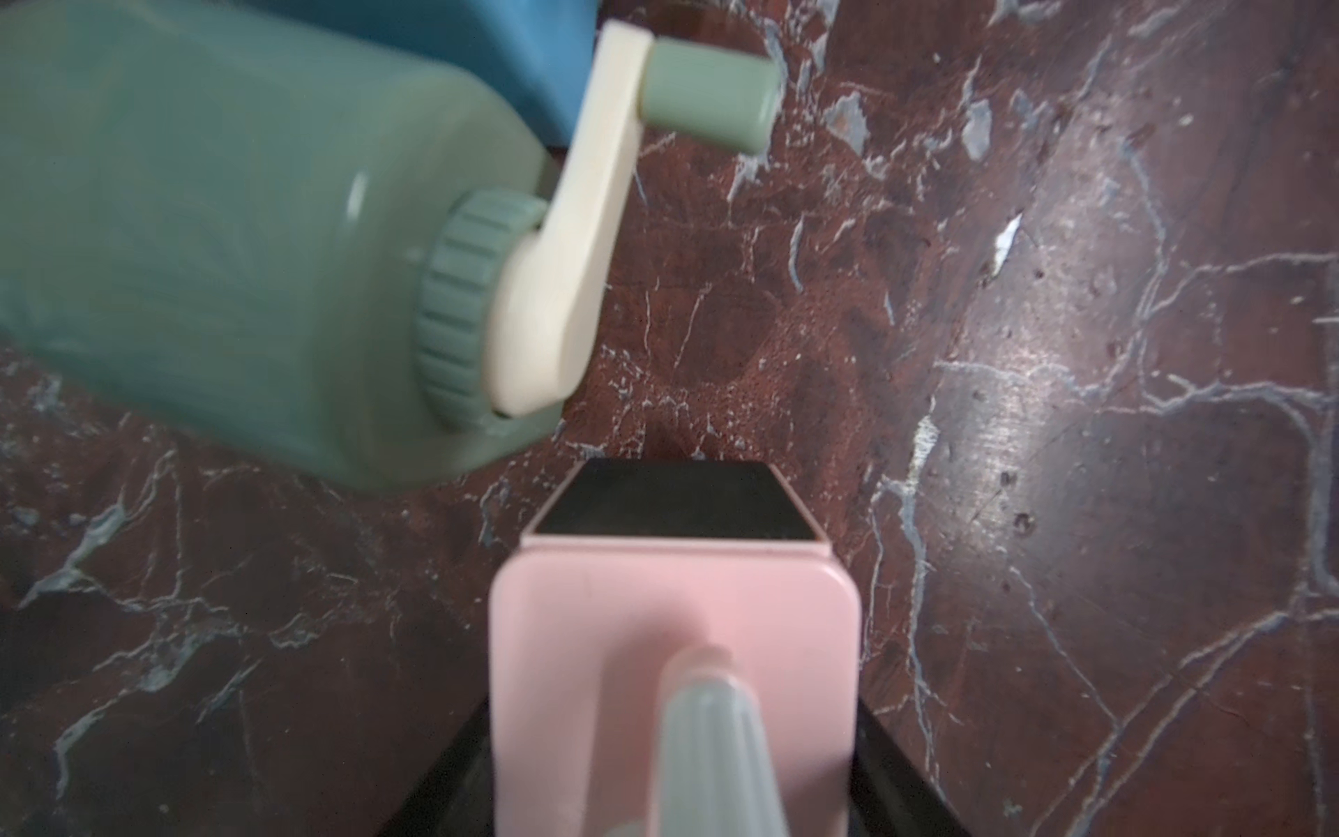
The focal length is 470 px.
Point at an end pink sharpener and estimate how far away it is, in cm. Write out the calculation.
Position in the image: (676, 600)
Edges: (489, 648), (858, 648)
Size in pixels = 858 - 489 = 369 px
Real size ≈ 5.2 cm
Distance = focal length * real size / size in pixels = 470 * 5.2 / 369 = 6.6 cm
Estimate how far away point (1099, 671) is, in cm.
12.7
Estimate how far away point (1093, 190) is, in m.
0.116
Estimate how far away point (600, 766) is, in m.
0.067
